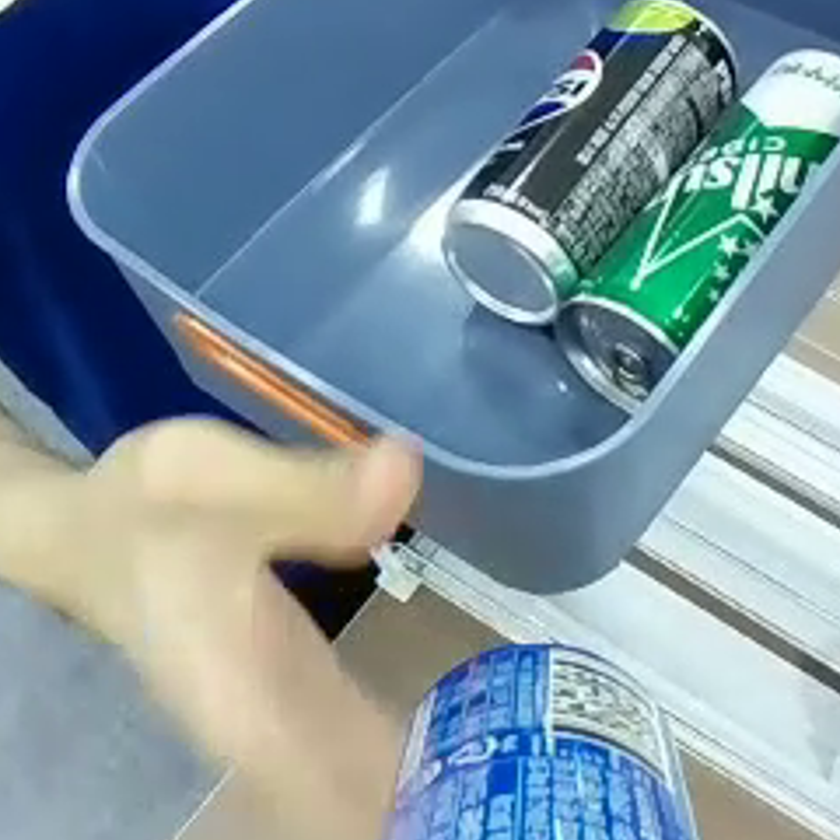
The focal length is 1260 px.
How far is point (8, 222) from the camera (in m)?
0.48
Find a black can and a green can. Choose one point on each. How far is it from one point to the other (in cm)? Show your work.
Black can: pixel (589, 96), depth ~ 40.0 cm
Green can: pixel (729, 169), depth ~ 39.0 cm
Offset across the image ~ 5.3 cm
Depth offset = 40.0 - 39.0 = 1.0 cm
Straight-line distance = sqrt(offset across the image**2 + depth offset**2) = sqrt(5.3**2 + 1.0**2) = 5.4 cm
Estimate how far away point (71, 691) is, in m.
1.67
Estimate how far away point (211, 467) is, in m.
0.31
